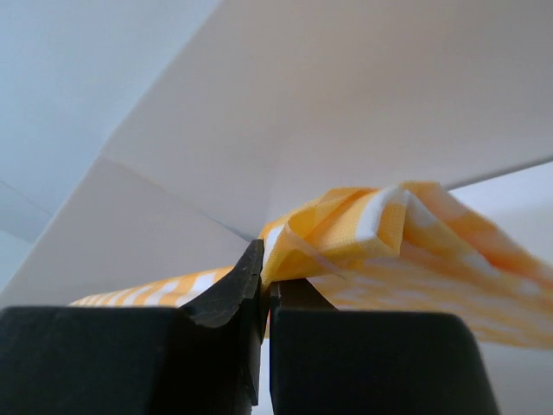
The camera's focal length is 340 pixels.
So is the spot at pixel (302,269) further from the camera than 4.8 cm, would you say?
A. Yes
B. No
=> A.
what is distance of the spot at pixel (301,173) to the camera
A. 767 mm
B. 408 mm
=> A.
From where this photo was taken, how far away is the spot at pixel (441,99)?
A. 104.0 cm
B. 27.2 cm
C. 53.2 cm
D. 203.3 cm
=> C.
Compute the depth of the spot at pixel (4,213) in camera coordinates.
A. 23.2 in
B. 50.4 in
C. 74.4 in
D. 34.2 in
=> B.
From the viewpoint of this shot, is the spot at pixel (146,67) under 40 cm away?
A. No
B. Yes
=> A.
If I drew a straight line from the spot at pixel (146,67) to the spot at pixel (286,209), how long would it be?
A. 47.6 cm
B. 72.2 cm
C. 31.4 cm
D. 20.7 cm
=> A.
